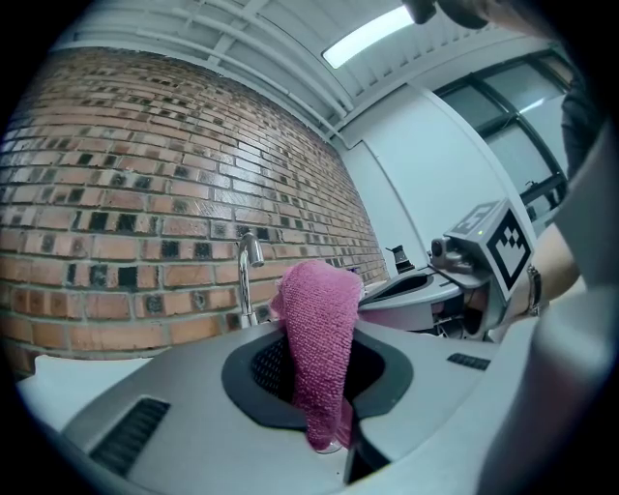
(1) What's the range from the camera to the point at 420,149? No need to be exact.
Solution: 111 cm
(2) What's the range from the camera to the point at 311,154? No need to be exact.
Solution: 104 cm
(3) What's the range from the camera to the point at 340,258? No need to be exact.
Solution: 78 cm
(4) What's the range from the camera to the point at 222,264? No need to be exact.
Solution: 35 cm
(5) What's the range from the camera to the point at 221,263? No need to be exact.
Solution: 34 cm
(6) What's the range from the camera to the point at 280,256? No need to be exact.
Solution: 49 cm
